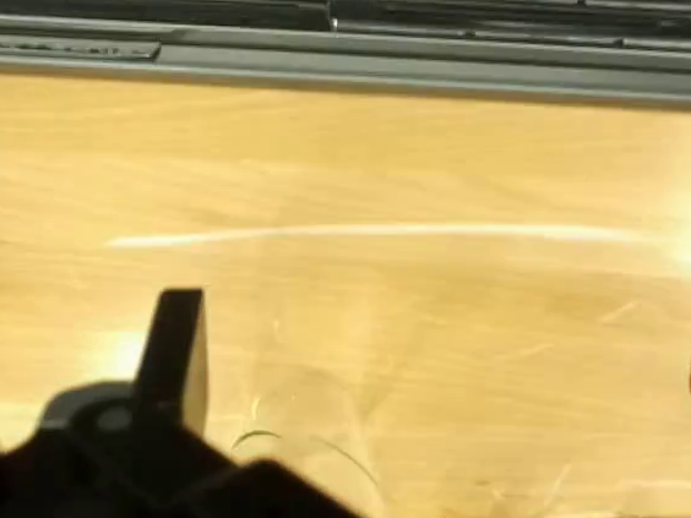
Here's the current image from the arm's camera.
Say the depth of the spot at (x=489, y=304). About 40.3 cm from the camera.
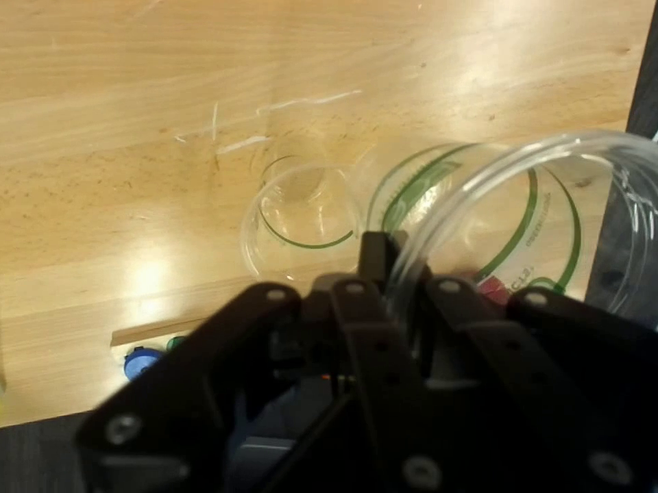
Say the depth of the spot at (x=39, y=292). About 40.2 cm from the camera.
